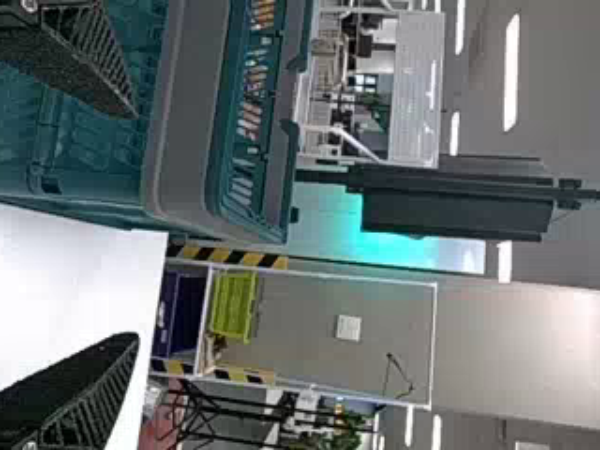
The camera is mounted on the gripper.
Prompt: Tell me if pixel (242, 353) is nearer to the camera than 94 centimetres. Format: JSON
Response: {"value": false}

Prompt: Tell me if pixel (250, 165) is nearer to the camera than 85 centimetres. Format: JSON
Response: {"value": true}

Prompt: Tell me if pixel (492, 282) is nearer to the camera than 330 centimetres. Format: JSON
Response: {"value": true}

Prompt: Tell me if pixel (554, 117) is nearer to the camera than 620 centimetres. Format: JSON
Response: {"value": true}

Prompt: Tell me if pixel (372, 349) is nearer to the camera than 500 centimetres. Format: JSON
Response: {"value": true}

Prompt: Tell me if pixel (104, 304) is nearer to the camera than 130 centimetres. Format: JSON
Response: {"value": true}

